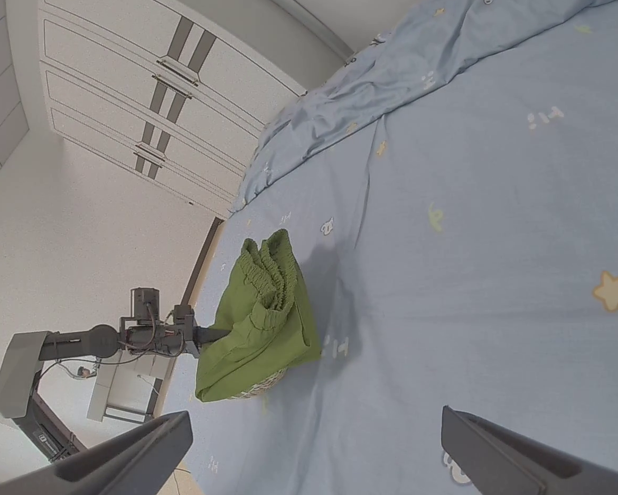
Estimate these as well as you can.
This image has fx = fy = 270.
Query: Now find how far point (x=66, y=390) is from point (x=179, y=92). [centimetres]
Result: 314.3 centimetres.
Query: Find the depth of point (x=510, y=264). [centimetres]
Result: 24.2 centimetres.
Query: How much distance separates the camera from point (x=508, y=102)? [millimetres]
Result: 327 millimetres.
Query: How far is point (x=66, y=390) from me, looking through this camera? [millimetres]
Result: 2098 millimetres.
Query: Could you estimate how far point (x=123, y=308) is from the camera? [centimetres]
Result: 253.2 centimetres.
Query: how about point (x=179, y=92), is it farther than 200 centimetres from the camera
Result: No.
